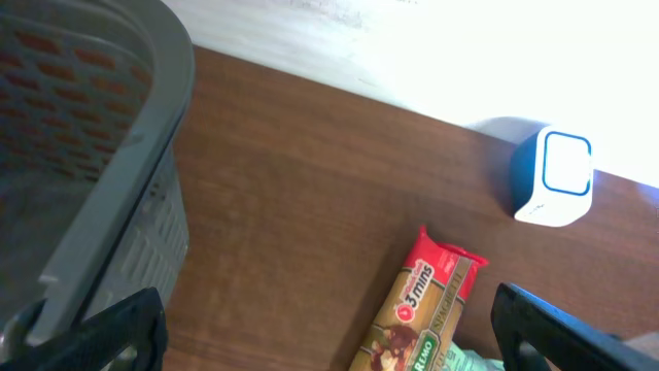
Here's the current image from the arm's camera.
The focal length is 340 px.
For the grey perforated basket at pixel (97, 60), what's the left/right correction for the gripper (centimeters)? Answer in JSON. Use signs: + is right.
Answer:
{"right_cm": -15.7}
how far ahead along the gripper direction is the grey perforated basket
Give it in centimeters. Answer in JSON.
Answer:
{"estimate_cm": 16.6}
